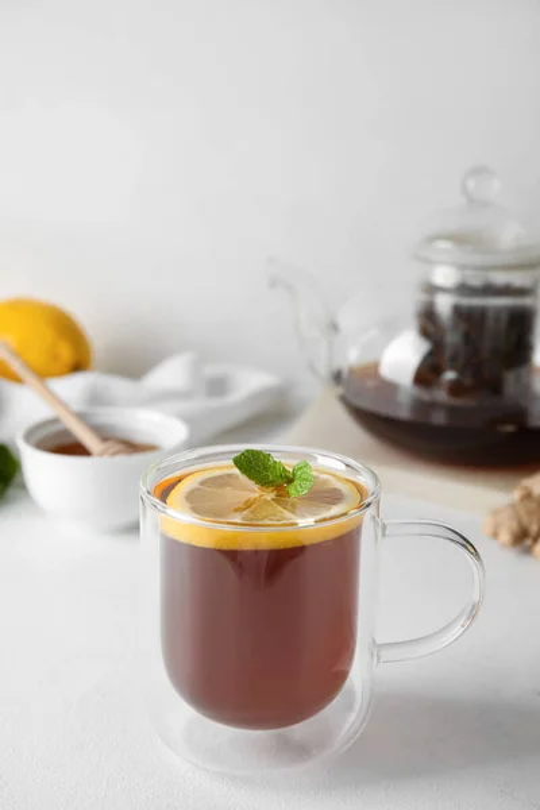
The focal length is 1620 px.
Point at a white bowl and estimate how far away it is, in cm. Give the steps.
Location: (96, 474)
Edge pixels: (29, 490), (188, 434)
Size in the image = √((188 − 29)² + (490 − 434)²) = 169 px
True size ≈ 7.8 cm
Distance from the camera = focal length × true size ÷ size in the image = 1620 × 7.8 ÷ 169 = 74.8 cm
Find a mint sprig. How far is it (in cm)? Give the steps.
Location: (274, 471)
Edge pixels: (232, 459), (312, 485)
Size in the image = √((312 − 232)² + (485 − 459)²) = 84 px
True size ≈ 2.9 cm
Distance from the camera = focal length × true size ÷ size in the image = 1620 × 2.9 ÷ 84 = 55.9 cm
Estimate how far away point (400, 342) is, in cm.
83.3
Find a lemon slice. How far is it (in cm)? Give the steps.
Location: (257, 510)
Edge pixels: (168, 505), (359, 505)
Size in the image = 359 − 168 = 191 px
True size ≈ 6.5 cm
Distance from the camera = focal length × true size ÷ size in the image = 1620 × 6.5 ÷ 191 = 55.1 cm
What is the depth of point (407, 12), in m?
0.95
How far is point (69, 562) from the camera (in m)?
0.73
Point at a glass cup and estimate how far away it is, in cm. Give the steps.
Location: (270, 621)
Edge pixels: (178, 753), (373, 473)
Size in the image = √((373 − 178)² + (753 − 473)²) = 341 px
True size ≈ 11.7 cm
Distance from the camera = focal length × true size ÷ size in the image = 1620 × 11.7 ÷ 341 = 55.6 cm
